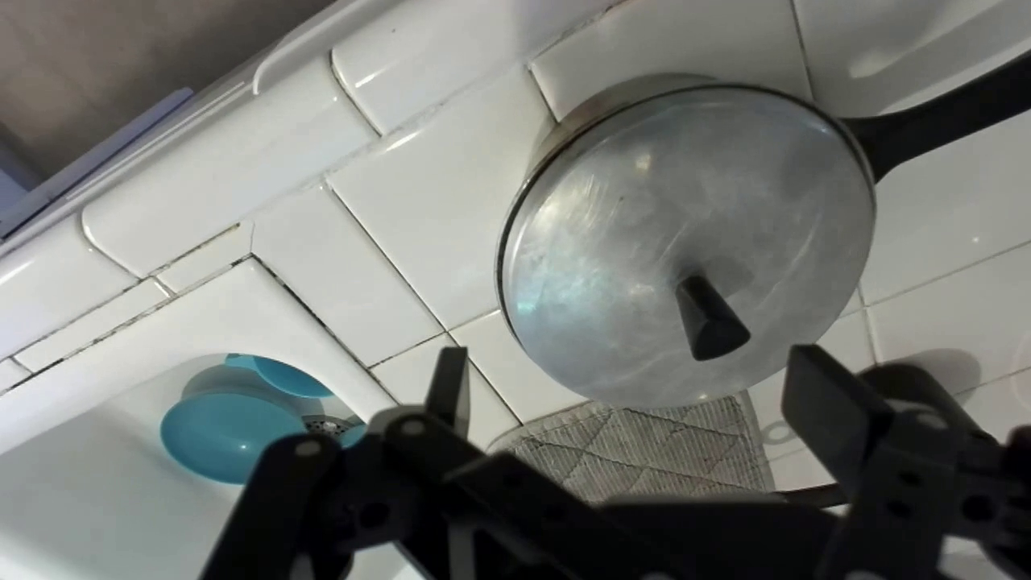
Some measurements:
Looking at the black handle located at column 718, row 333 and the lid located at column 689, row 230, which would be longer if you measured them in real life?
=> The lid
If the robot picked up the lid, which way would it have to carry it in the image to reach the black handle, down or up?
=> Down
Should the lid go left or right if it is to be horizontally centred in this photo?
=> Left
With the gripper camera fixed, should the black handle be shifted right or left to centre it horizontally?
=> Left
